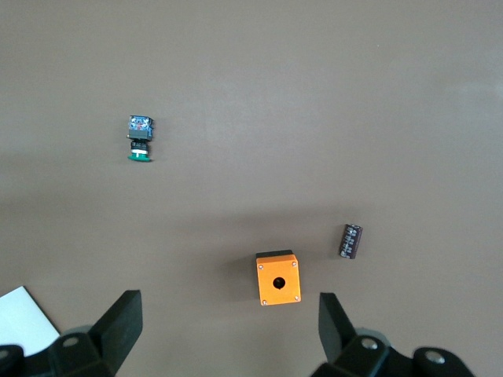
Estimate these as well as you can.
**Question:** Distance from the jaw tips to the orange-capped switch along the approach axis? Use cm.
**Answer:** Roughly 35.8 cm

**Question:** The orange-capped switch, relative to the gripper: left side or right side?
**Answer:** Right

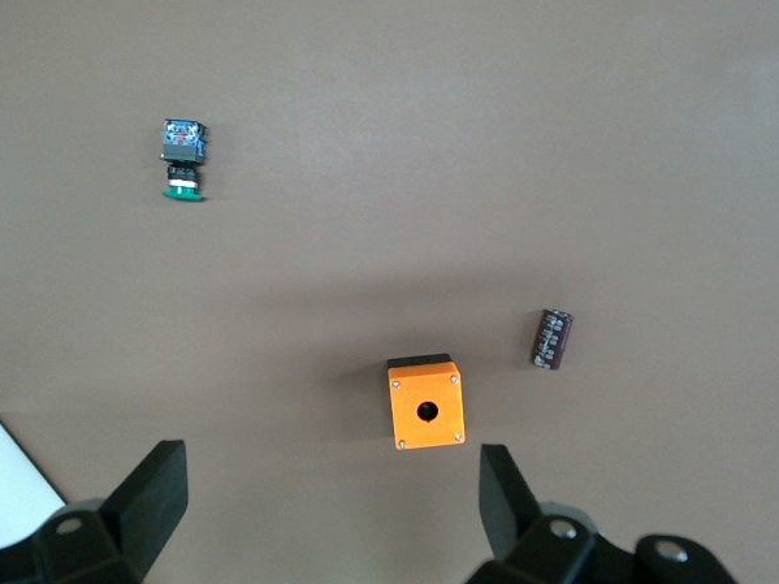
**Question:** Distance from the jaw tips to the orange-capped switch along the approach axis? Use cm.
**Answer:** Roughly 33.7 cm

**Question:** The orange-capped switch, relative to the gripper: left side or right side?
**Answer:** Right

